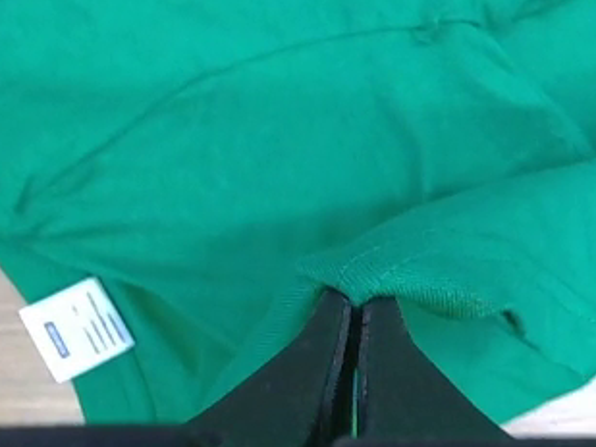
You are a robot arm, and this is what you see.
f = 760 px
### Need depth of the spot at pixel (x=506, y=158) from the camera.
0.298 m

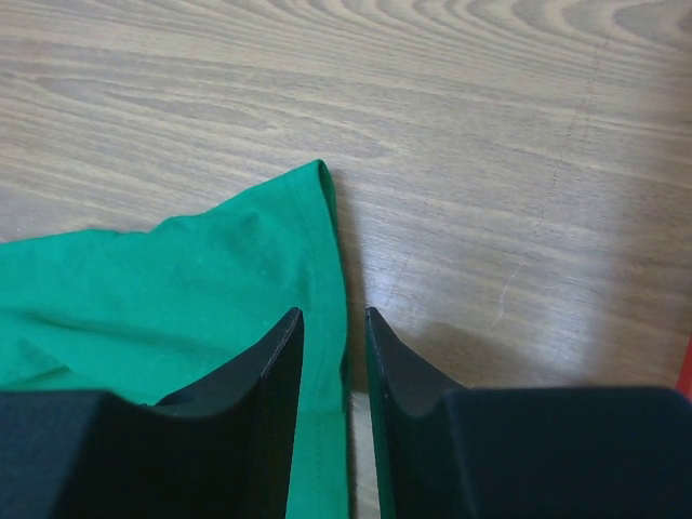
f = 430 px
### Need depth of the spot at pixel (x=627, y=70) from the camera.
0.172 m

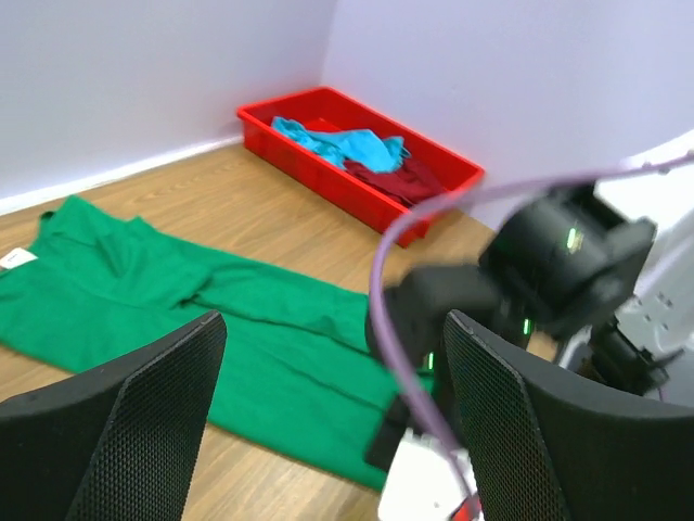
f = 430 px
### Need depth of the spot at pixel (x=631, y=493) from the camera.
0.055 m

